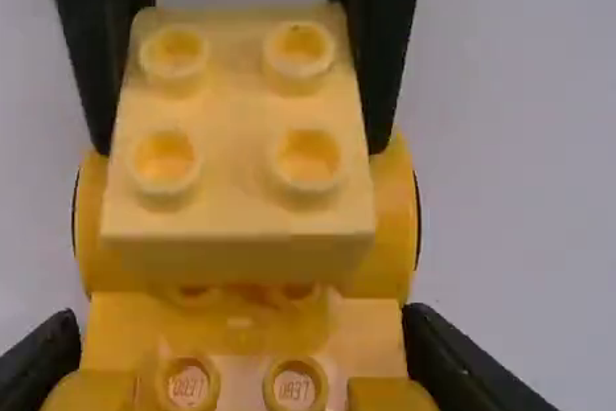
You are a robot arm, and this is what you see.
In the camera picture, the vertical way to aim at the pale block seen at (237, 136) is up.
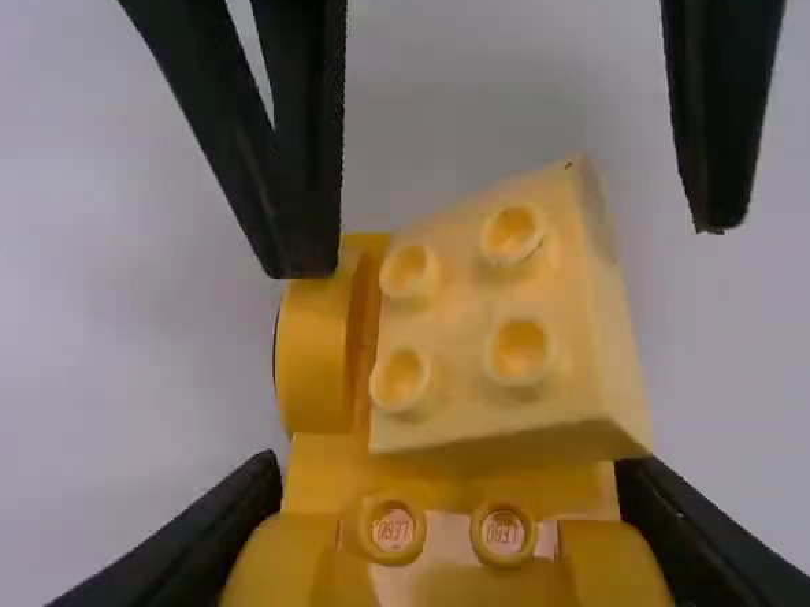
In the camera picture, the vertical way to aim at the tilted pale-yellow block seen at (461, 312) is up.
